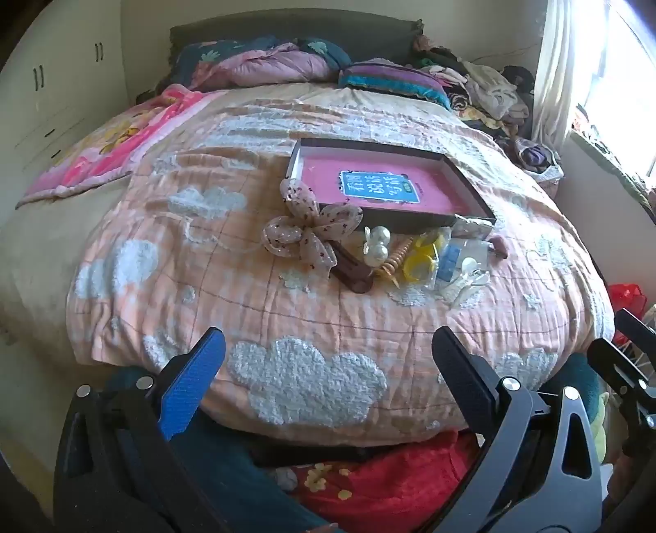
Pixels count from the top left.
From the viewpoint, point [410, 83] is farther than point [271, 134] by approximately 50 centimetres.
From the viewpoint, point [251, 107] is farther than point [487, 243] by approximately 36 centimetres.
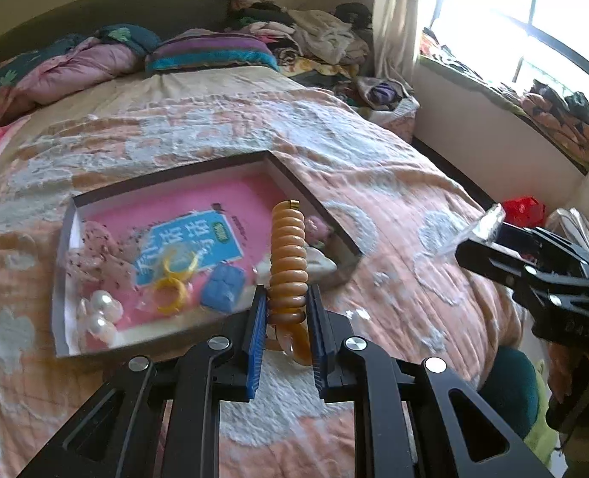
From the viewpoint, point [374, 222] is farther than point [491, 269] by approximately 23 centimetres.
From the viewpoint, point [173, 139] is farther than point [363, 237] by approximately 12 centimetres.
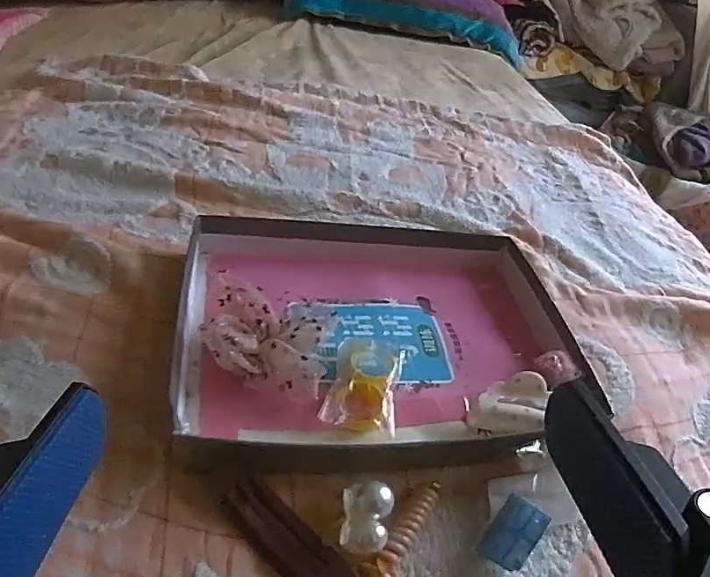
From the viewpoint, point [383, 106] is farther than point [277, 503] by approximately 51 centimetres.
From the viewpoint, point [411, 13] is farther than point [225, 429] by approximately 85 centimetres.
